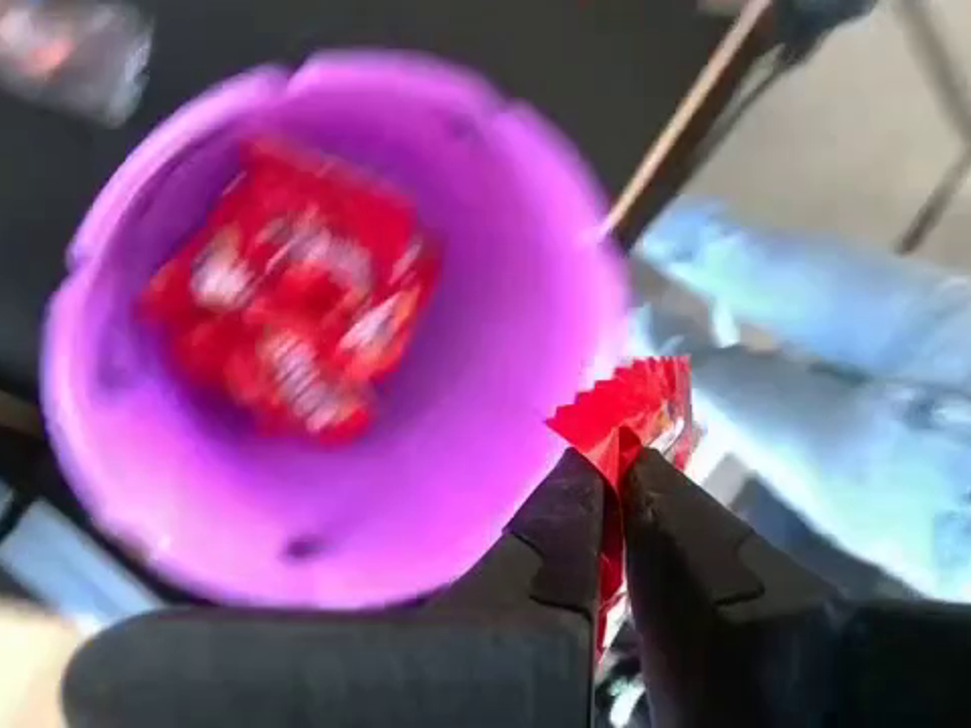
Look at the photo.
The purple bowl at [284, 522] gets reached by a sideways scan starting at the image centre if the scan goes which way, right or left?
left
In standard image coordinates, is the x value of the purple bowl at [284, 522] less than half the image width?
yes
